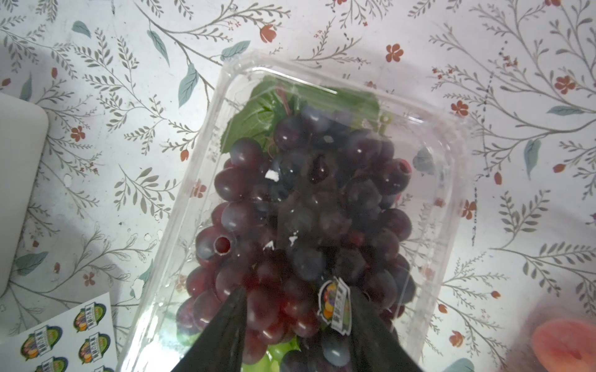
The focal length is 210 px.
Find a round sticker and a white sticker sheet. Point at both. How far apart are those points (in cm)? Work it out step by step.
Round sticker: pixel (333, 304), depth ≈ 10.4 cm
White sticker sheet: pixel (64, 334), depth ≈ 18.8 cm
Gap in the image plane ≈ 23.9 cm
Depth gap = 18.8 - 10.4 = 8.4 cm
Distance = sqrt(gap in the image plane^2 + depth gap^2) = sqrt(23.9^2 + 8.4^2) = 25.3 cm
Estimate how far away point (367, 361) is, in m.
0.07
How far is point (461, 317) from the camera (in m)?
0.17
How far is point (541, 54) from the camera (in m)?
0.18
